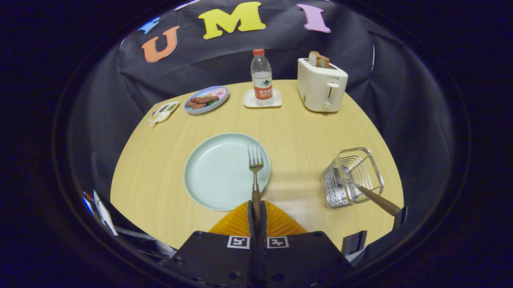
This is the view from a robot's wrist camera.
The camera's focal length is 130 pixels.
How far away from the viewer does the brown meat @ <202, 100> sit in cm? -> Roughly 46 cm
